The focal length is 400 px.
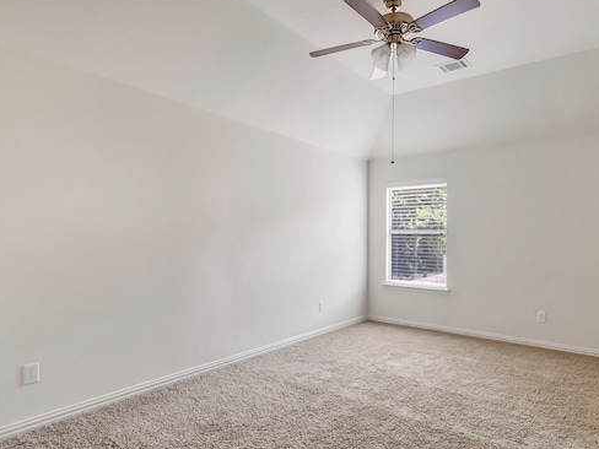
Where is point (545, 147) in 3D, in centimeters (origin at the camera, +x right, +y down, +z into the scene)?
(268, -84, 432)

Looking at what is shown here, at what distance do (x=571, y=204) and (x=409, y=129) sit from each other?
1959 mm

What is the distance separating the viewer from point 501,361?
386 cm

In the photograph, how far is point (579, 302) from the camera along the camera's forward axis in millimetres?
4122

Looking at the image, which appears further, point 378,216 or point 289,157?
point 378,216

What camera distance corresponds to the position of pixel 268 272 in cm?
421

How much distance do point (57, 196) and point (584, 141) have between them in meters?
4.80

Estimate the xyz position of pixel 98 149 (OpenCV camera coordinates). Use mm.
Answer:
(-1433, -540, 2920)

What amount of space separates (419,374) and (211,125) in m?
2.88

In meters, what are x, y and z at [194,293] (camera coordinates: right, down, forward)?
(-0.91, 0.60, 3.53)

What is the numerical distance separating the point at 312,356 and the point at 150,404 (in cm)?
163

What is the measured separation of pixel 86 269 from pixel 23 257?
39 cm

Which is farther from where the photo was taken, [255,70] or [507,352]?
[507,352]

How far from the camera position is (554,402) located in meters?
2.91

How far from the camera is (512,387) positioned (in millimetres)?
3220

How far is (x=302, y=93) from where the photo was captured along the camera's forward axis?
13.3 feet

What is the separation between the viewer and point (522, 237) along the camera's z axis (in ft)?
14.6

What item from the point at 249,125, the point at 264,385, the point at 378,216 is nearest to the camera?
the point at 264,385

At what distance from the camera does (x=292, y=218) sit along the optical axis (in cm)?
453

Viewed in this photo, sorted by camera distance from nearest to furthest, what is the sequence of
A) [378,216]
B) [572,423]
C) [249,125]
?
[572,423] → [249,125] → [378,216]

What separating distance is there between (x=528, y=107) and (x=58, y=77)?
4217mm

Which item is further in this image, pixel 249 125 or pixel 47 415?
pixel 249 125

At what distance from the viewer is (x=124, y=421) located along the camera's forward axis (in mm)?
2694
